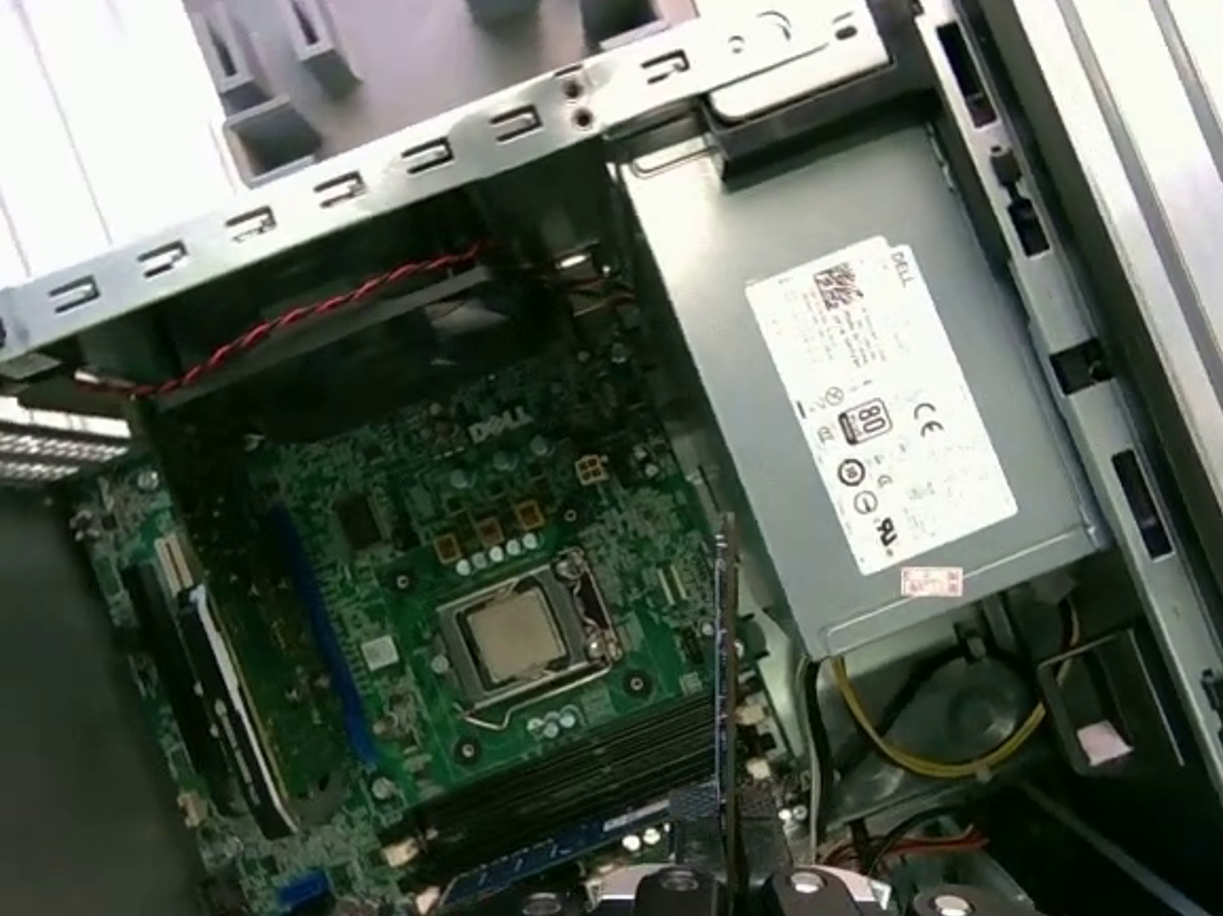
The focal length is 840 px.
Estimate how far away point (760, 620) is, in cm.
35.8
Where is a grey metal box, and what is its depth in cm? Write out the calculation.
Location: (716, 237)
Edge pixels: (714, 416), (1015, 302)
Size in the image = sqrt((1015 - 714)^2 + (416 - 302)^2) = 322 px
Physical size: about 8.0 cm
Depth = focal length * physical size / size in the image = 840 * 8.0 / 322 = 20.9 cm
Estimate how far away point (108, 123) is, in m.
0.36
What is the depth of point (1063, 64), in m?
0.19
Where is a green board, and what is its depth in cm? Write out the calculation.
Location: (523, 470)
Edge pixels: (154, 722), (702, 514)
Size in the image = sqrt((702 - 154)^2 + (722 - 514)^2) = 586 px
Physical size: about 24.2 cm
Depth = focal length * physical size / size in the image = 840 * 24.2 / 586 = 34.7 cm
